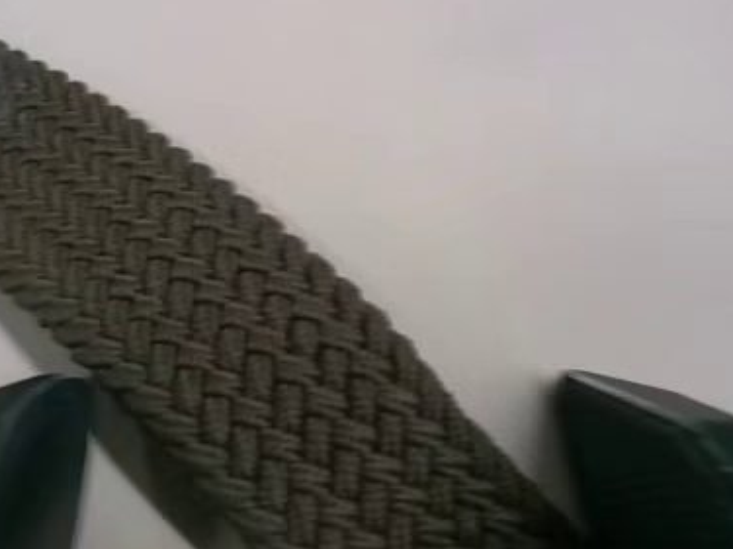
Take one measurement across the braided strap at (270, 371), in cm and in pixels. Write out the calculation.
Physical size: about 2.8 cm
Opposite edges: (181, 462), (353, 288)
Size in pixels = sqrt((353 - 181)^2 + (462 - 288)^2) = 245 px
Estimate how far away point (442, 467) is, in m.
0.08
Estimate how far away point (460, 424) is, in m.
0.08
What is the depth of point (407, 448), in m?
0.08
